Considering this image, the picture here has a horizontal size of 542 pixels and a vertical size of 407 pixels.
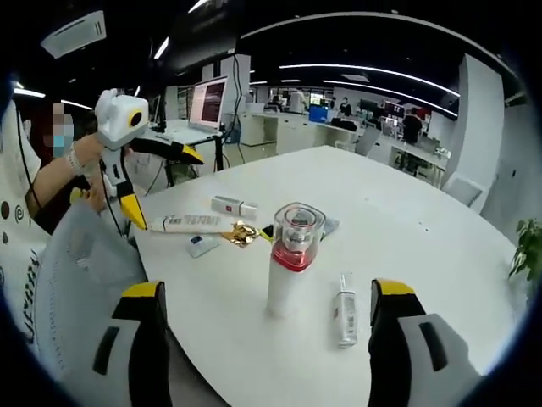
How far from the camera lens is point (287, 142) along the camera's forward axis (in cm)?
296.7

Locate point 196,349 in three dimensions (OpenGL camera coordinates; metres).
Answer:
(-0.096, -0.192, -0.163)

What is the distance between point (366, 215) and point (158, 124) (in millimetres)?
1565

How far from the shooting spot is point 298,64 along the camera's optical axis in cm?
412.3

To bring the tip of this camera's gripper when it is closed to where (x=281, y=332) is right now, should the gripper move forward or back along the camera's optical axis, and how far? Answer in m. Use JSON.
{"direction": "forward", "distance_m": 0.070}

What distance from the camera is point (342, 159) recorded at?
892 mm

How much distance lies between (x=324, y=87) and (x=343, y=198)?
582.5cm

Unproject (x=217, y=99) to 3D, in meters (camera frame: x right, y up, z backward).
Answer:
(-0.208, 0.423, -0.616)

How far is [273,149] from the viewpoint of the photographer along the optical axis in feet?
11.959

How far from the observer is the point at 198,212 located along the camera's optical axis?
1.416 feet

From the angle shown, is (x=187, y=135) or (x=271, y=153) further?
(x=271, y=153)

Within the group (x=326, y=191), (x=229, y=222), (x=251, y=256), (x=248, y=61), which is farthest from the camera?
(x=248, y=61)

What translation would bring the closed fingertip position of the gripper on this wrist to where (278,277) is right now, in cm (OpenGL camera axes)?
(-0.1, -2.1, -4.6)

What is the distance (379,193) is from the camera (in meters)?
0.563

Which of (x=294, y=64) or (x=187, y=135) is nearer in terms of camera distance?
(x=187, y=135)

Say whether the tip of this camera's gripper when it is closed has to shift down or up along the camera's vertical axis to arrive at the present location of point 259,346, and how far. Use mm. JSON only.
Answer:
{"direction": "down", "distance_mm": 130}

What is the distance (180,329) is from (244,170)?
0.587 metres

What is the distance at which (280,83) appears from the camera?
485.0 cm

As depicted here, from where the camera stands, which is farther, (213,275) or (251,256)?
(251,256)

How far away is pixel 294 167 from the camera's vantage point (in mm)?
724

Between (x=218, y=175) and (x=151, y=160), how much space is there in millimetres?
1205

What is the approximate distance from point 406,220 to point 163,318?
23.61 inches

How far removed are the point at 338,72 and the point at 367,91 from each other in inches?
42.87

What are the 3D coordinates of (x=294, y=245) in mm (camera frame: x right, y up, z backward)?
(22, -36, -153)

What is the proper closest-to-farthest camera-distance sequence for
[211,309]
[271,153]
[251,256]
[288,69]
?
[211,309]
[251,256]
[271,153]
[288,69]

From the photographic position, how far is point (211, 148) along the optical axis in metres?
2.043

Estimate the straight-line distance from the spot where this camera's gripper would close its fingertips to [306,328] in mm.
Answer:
146
